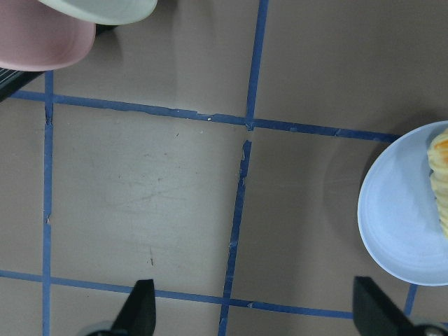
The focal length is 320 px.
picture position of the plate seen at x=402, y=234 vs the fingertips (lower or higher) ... higher
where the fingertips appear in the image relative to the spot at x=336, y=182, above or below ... below
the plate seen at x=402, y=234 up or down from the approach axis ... down
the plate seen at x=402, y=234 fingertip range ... 32.3 centimetres
